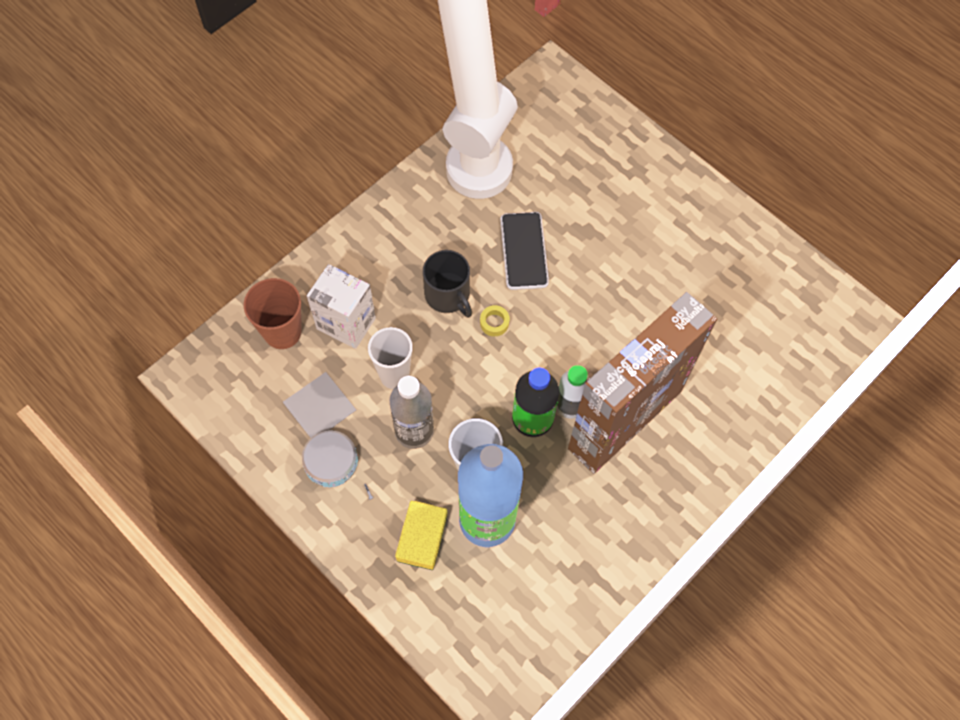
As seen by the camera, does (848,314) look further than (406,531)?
Yes

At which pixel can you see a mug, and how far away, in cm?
(447,282), 184.7 cm

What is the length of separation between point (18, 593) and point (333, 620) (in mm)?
688

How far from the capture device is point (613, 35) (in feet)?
9.77

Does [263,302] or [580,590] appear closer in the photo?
[580,590]

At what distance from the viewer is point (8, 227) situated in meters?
2.71

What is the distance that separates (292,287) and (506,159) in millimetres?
458

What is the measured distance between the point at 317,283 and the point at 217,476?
915 mm

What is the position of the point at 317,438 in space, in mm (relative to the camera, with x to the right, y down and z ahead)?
(-255, 123, 1700)

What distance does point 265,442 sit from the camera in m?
1.73

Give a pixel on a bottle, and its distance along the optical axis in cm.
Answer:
[412,413], 160.2 cm

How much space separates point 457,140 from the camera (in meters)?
1.79

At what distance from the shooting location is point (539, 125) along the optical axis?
198.2 cm

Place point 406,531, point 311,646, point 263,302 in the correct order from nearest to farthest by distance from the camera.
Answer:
point 406,531, point 263,302, point 311,646

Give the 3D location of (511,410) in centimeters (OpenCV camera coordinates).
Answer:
(5.1, 8.2, 176.0)

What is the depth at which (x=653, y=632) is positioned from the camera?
2.34m

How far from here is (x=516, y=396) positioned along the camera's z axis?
164.1 cm

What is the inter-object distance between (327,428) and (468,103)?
1.851ft

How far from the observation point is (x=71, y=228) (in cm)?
271.6
